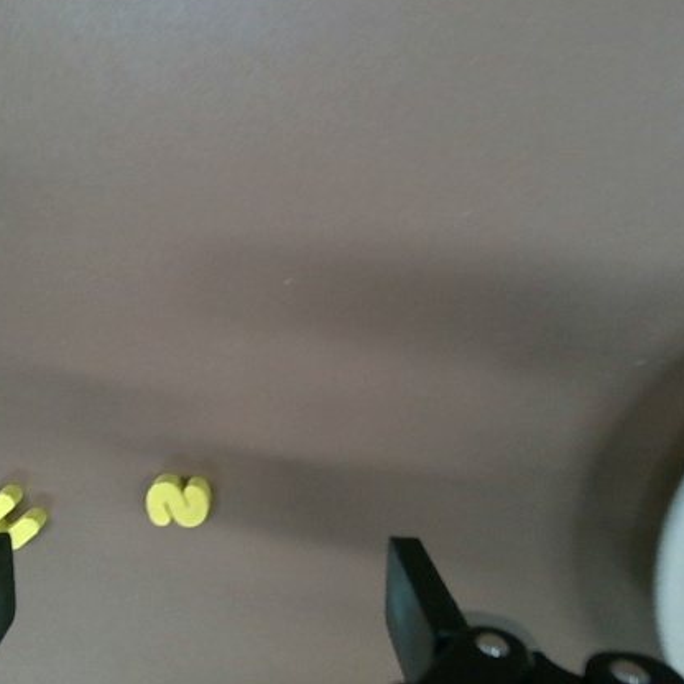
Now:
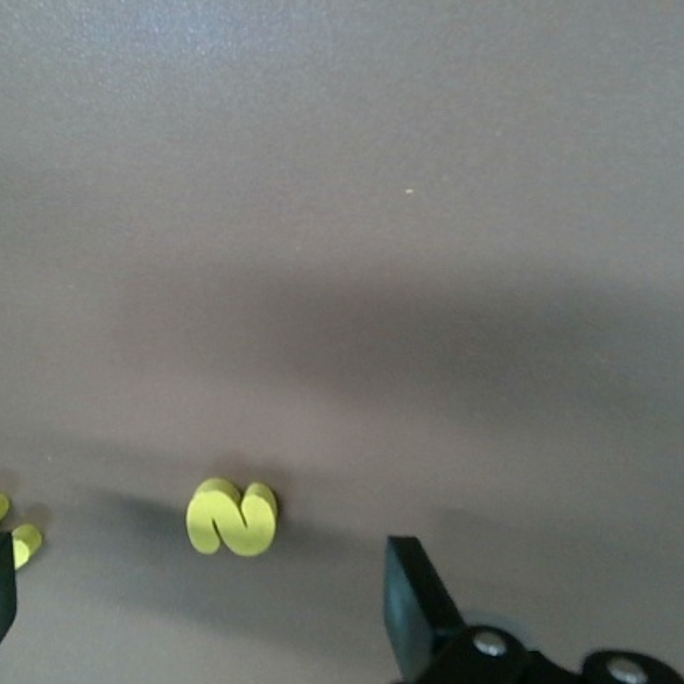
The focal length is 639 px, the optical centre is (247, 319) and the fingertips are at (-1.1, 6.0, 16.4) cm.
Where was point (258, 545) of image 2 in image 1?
[197, 518]
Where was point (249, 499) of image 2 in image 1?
[189, 487]
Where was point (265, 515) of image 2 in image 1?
[200, 497]
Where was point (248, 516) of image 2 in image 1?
[190, 499]
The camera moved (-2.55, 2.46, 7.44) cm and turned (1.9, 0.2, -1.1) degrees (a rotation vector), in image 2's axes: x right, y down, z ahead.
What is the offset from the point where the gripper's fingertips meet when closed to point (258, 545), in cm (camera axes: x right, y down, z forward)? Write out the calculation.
Same point in image 1: (197, 518)
Lens distortion: small
With the camera's turn undone = (197, 518) rotated by (-1.9, -0.2, 1.1) degrees = (190, 541)
Parallax in x = 190 - 258 = -68 px
Pixels from centre = 190 - 247 = -57 px
Depth = (focal length * move right - pixels from centre * move ahead) / parallax = (639 * (-2.55) - (-57) * 7.44) / (-68) = (-1629.45 - (-424.08)) / (-68) = -1205.37 / (-68) = 17.7 cm
Right of the camera = (x - centre x) * depth / focal length = (258 - 247) * 17.7 / 639 = 0.3 cm
Down from the camera = (y - centre y) * depth / focal length = (545 - 319) * 17.7 / 639 = 6.3 cm
From the fingertips = (right, down, depth) - fingertips = (0.3, 6.3, 17.7) - (-1.1, 6.0, 16.4) = (1.4, 0.3, 1.3) cm
Between the fingers? maybe
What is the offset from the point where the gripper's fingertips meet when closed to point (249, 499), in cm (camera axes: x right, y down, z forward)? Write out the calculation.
Same point in image 1: (189, 487)
Lens distortion: small
With the camera's turn undone = (189, 487) rotated by (-1.9, -0.2, 1.1) degrees = (183, 509)
Parallax in x = 183 - 249 = -66 px
Pixels from centre = 183 - 247 = -64 px
Depth = (focal length * move right - pixels from centre * move ahead) / parallax = (639 * (-2.55) - (-64) * 7.44) / (-66) = (-1629.45 - (-476.16)) / (-66) = -1153.29 / (-66) = 17.5 cm
Right of the camera = (x - centre x) * depth / focal length = (249 - 247) * 17.5 / 639 = 0.1 cm
Down from the camera = (y - centre y) * depth / focal length = (499 - 319) * 17.5 / 639 = 4.9 cm
From the fingertips = (right, down, depth) - fingertips = (0.1, 4.9, 17.5) - (-1.1, 6.0, 16.4) = (1.2, -1.1, 1.1) cm
Between the fingers? maybe
